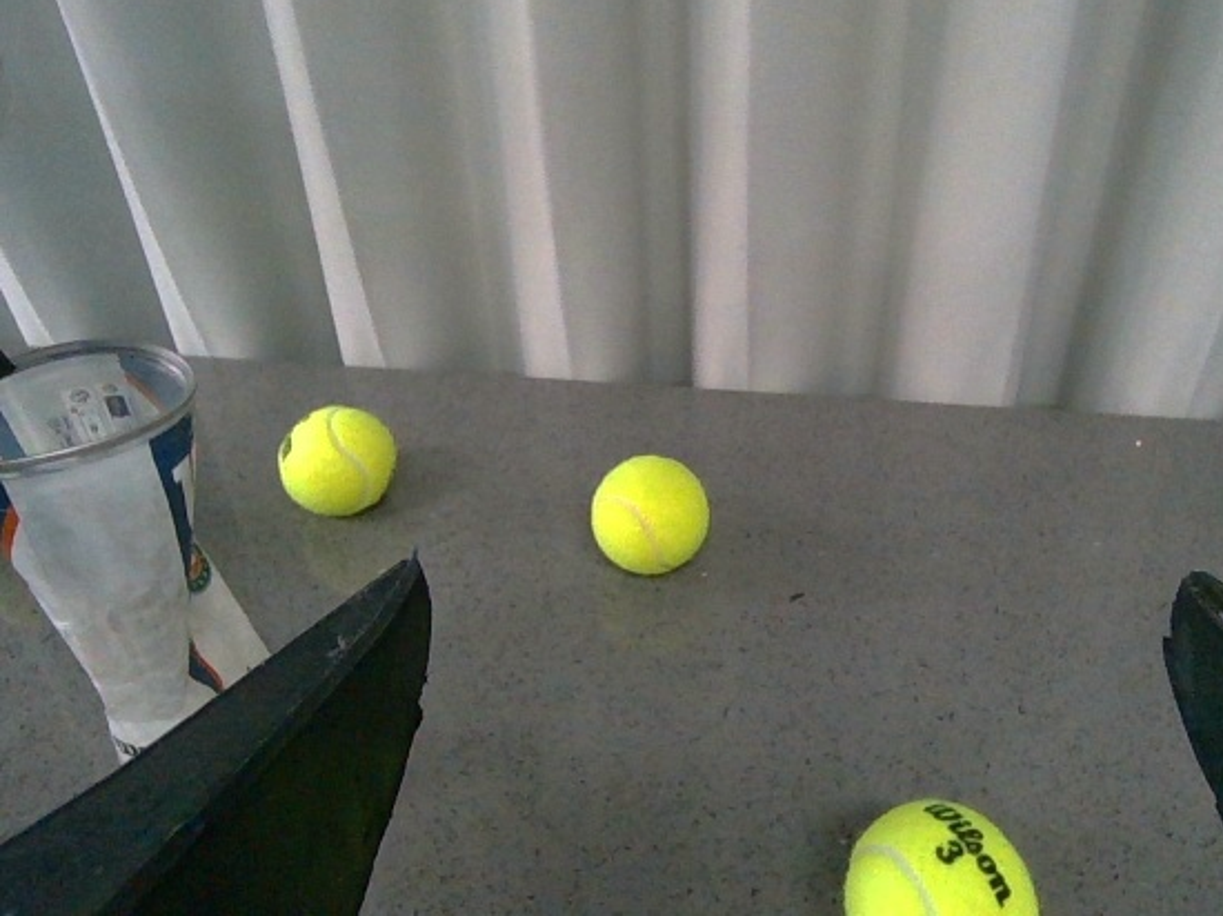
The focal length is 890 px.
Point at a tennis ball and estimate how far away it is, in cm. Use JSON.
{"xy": [650, 503], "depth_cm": 49.9}
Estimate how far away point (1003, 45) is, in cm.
57.1
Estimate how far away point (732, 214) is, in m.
0.645
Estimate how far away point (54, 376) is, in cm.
29.0
